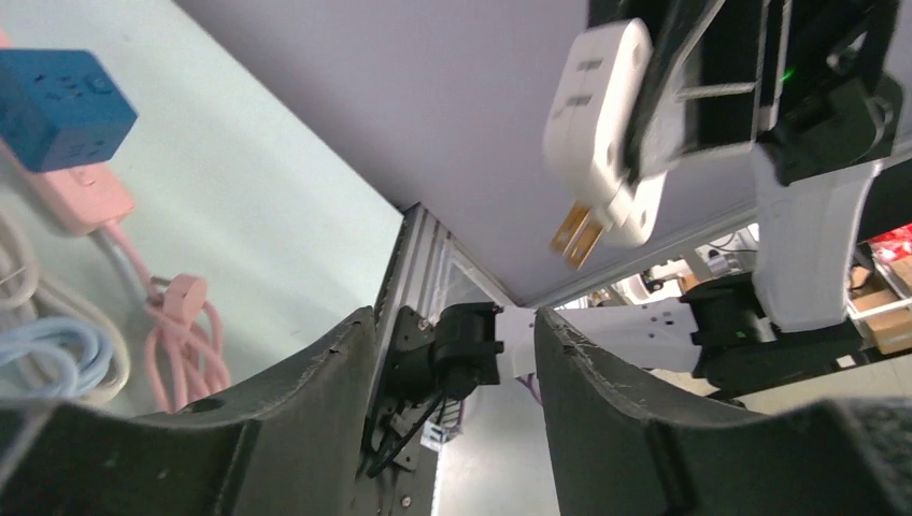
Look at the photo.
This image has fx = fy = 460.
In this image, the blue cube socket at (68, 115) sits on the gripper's left.
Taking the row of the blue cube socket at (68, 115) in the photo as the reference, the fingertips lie below it.
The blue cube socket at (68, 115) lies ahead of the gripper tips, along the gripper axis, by 18.9 cm.
